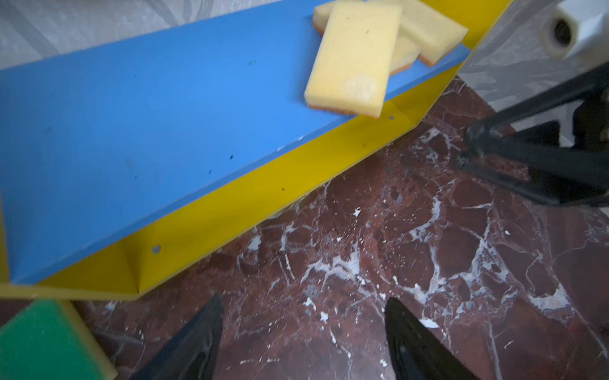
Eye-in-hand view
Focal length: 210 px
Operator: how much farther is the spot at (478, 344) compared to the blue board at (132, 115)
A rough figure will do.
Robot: 3 inches more distance.
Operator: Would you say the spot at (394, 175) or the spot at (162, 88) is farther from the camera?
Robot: The spot at (394, 175) is deeper.
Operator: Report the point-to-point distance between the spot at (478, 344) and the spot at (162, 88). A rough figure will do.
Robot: About 18 inches, straight-line.
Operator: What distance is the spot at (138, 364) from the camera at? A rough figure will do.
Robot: The spot at (138, 364) sits about 9 inches away.
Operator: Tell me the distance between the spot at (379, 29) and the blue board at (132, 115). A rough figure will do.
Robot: I get 10 inches.
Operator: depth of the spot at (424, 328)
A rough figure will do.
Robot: It's 3 inches away.
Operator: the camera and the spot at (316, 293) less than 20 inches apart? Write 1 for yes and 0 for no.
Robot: 1
